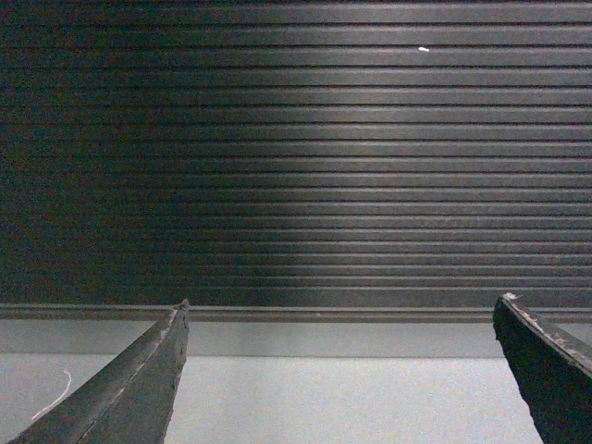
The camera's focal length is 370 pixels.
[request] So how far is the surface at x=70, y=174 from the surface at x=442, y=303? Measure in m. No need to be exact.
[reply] about 0.59m
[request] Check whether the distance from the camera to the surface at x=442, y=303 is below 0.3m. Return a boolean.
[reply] false
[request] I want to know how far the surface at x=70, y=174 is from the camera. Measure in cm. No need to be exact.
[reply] about 50cm
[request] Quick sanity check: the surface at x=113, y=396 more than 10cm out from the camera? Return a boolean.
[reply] false
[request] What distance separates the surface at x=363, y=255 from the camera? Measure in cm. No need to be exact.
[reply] about 57cm
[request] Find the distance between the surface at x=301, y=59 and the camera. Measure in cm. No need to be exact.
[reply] about 43cm
